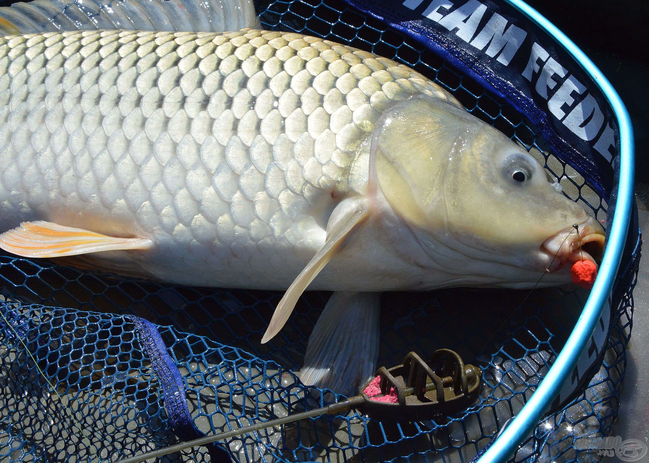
<question>how long the method feeder is in cm? Digits only.</question>
<answer>16.0</answer>
<question>From the camera, how far is the method feeder in cm? Digits only.</question>
<answer>34.0</answer>
